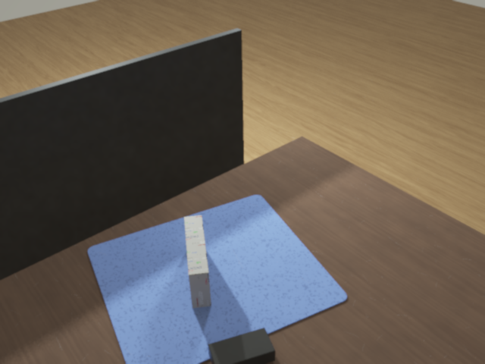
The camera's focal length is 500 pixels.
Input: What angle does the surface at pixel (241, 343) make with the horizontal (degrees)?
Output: approx. 0 deg
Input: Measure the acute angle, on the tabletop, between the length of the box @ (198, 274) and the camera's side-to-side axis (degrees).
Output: approx. 82 deg
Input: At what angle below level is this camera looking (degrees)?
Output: approx. 36 deg
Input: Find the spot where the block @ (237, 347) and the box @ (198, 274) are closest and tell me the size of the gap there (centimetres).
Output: approx. 9.5 cm
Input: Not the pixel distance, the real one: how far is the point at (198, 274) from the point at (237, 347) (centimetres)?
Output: approx. 13.5 cm
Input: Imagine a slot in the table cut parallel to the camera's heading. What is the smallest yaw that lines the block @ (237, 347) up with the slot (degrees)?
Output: approx. 72 deg
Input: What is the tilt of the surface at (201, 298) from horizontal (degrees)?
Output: approx. 90 deg
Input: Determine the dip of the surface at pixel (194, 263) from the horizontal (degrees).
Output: approx. 0 deg
